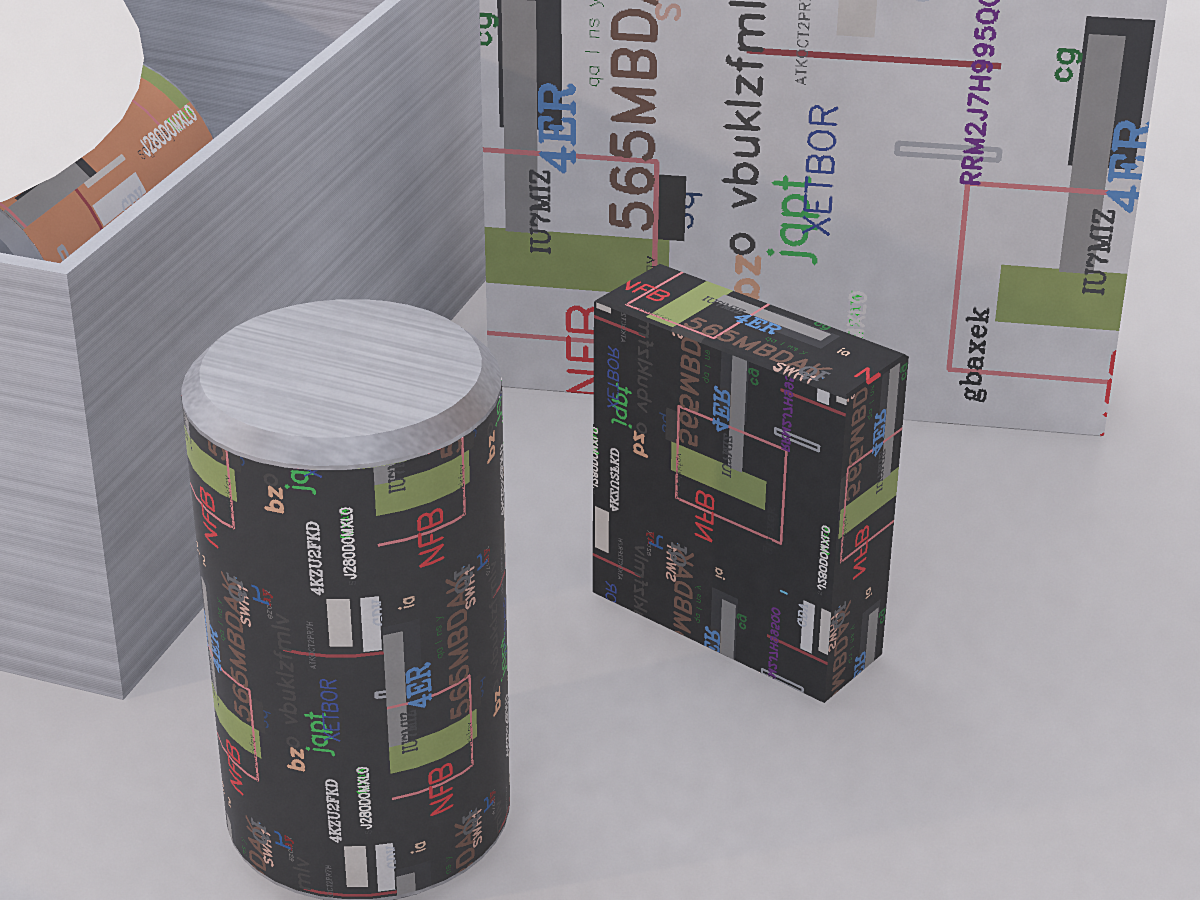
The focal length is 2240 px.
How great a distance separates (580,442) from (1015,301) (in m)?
0.135

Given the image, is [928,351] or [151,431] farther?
[928,351]

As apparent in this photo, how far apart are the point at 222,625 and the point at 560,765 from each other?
0.107 metres

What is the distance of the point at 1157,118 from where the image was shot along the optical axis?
88.1cm

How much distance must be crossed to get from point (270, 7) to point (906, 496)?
27.5 centimetres

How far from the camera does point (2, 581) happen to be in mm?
557

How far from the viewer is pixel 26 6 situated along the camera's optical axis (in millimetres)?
707

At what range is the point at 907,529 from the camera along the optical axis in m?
0.631

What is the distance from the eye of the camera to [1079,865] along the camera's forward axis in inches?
20.21

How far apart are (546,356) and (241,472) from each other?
0.254 m

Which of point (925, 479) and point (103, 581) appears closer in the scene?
point (103, 581)

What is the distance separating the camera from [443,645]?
18.43 inches

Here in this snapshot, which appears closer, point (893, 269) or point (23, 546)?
point (23, 546)

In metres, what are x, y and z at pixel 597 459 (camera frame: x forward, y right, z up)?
(0.580, -0.001, -0.002)

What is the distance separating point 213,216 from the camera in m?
0.562

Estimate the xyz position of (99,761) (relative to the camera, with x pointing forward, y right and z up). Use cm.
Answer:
(54.3, -12.1, -7.5)

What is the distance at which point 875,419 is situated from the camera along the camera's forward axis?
0.531 m

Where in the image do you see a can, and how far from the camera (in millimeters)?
[354,593], 452 millimeters
